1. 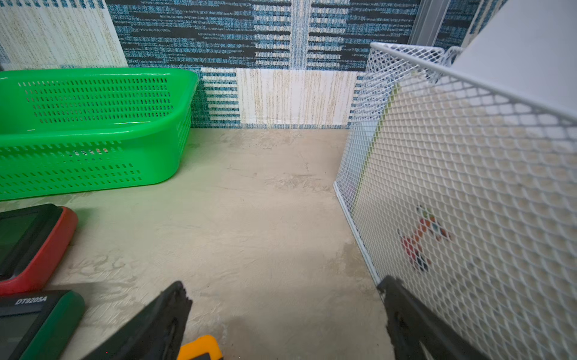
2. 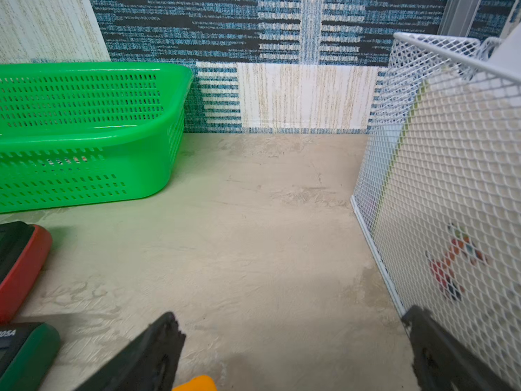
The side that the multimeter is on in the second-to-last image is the left.
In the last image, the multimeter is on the left.
